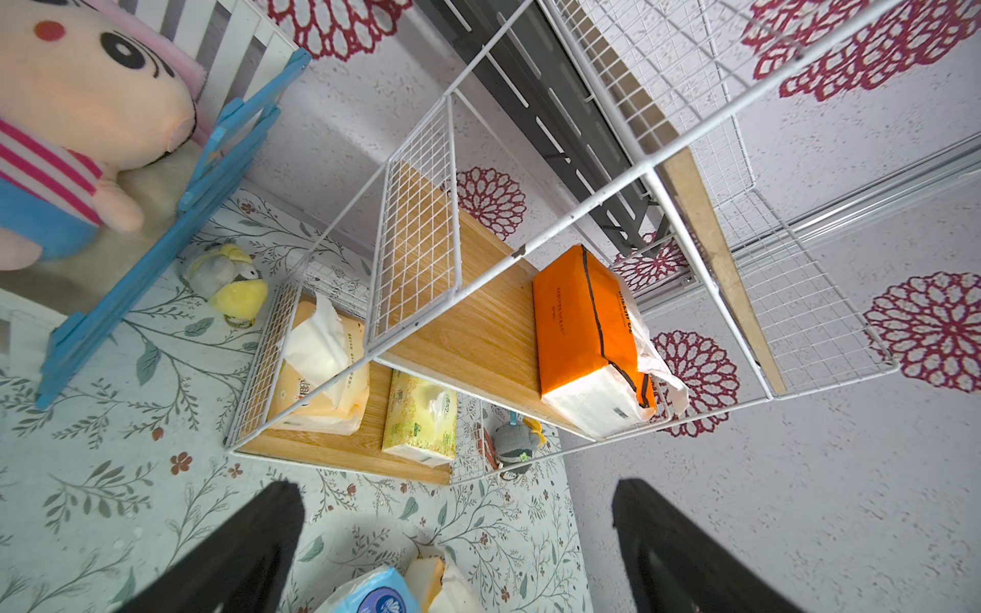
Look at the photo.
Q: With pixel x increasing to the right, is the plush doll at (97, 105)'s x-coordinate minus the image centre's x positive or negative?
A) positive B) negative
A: B)
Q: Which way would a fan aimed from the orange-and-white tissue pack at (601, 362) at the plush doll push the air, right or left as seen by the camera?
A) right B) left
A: B)
